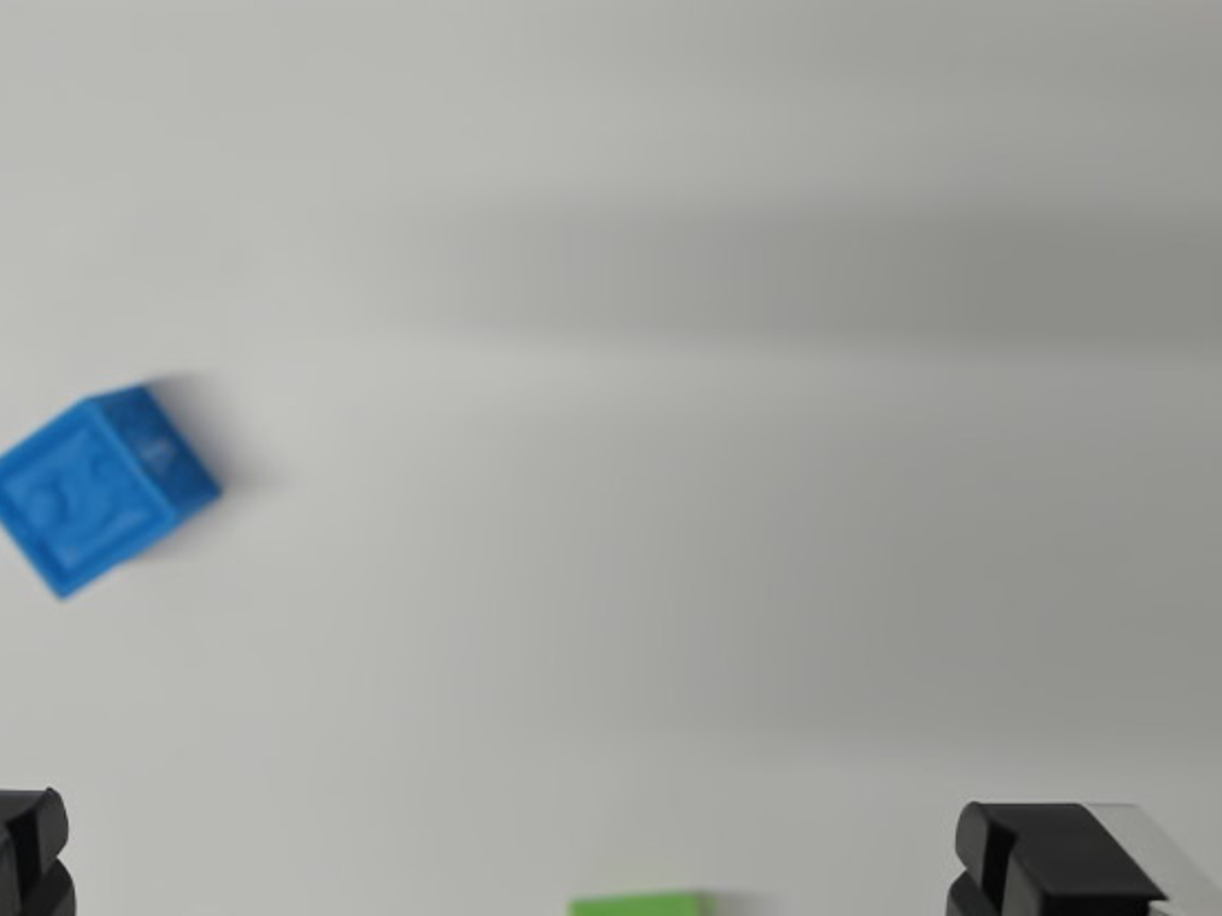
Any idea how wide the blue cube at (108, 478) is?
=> 7.1 centimeters
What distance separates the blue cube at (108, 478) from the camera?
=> 39.8 centimeters
